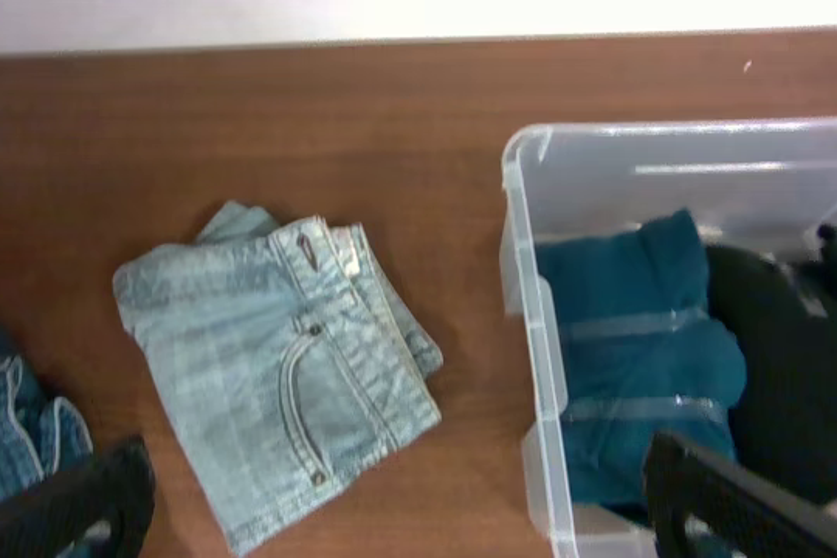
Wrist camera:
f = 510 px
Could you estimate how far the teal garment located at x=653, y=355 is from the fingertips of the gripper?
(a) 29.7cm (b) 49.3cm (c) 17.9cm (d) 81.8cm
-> a
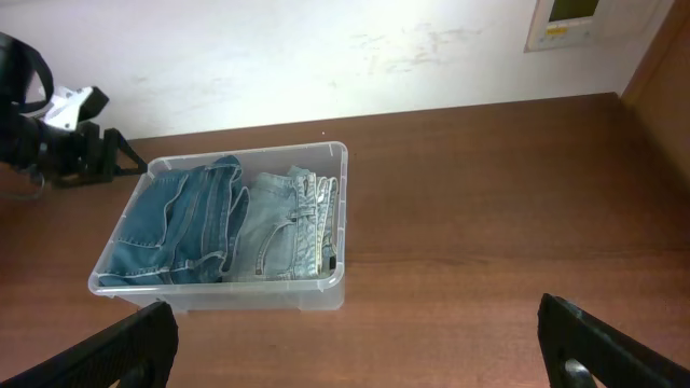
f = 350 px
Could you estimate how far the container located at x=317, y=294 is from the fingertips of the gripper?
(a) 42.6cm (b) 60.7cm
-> a
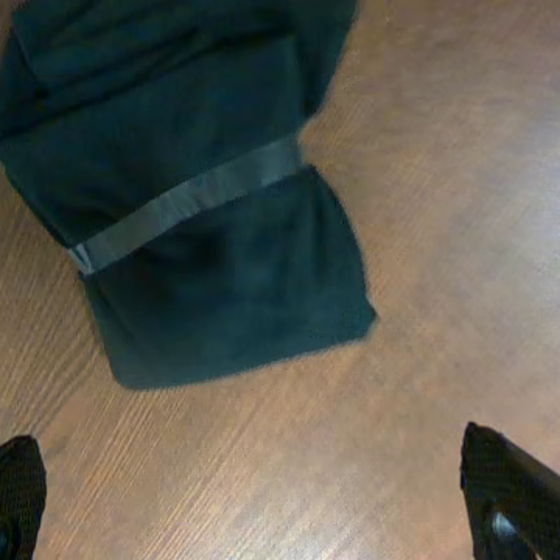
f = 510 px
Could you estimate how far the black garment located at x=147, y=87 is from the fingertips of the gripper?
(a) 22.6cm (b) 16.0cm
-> b
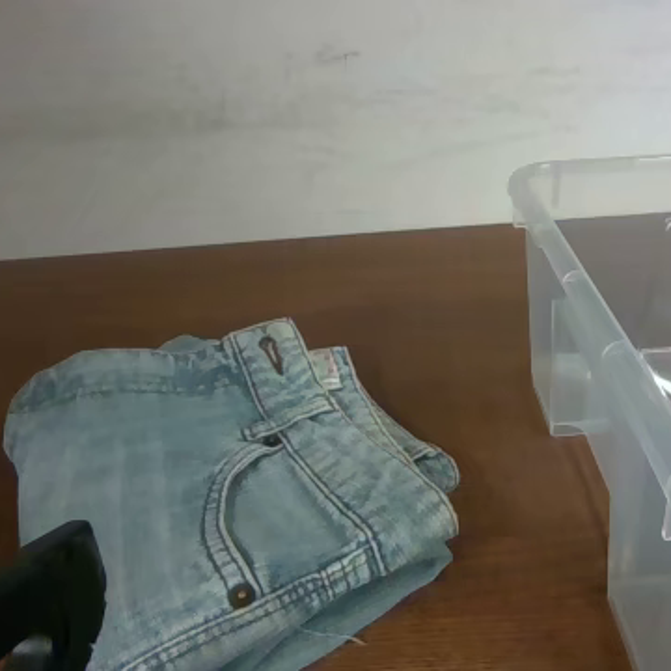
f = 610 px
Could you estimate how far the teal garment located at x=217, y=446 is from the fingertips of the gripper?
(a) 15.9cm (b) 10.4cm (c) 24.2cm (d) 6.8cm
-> c
